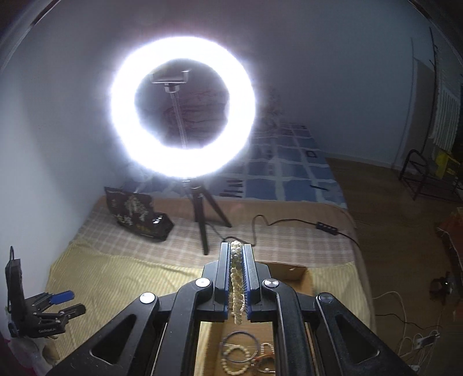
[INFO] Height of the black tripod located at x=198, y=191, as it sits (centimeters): 17.0
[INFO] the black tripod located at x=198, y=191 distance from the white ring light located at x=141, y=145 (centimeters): 16.5
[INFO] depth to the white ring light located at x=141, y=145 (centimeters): 31.6
